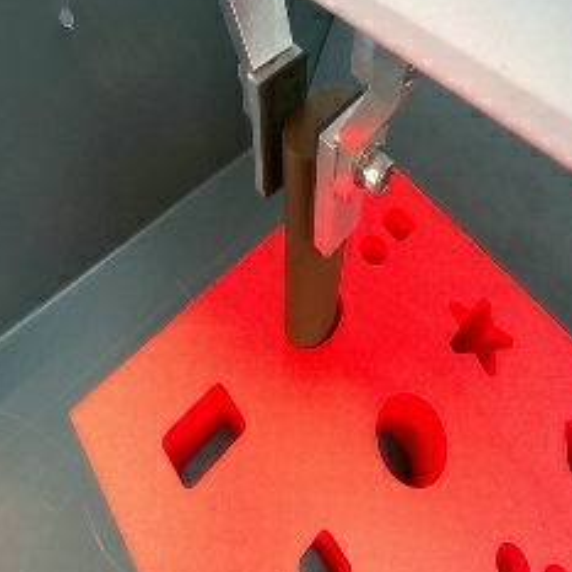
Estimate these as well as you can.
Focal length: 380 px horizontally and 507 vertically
Can you estimate how far the spot at pixel x=244, y=322 is from the spot at pixel x=465, y=381 (centimeters)? Leave out the unit.
12.0

Can you estimate how far the spot at pixel x=450, y=403 is from the spot at pixel x=281, y=376 (centimeters)? Leave out the unit.
8.8

Can you estimate how far the spot at pixel x=249, y=479 is from the spot at pixel x=340, y=158 (centimeters)? Leave out the unit.
11.6

Checking: how far is the spot at pixel x=450, y=403 from my camera right now (centimeters)? Leave out the unit.
19.7

The spot at pixel x=249, y=479 closer than 32 centimetres to the lens? Write 1 for yes and 0 for no.
1

Tell me the distance between the camera and the spot at pixel x=470, y=448. In centimeters, please. Leave out the unit.
18.8

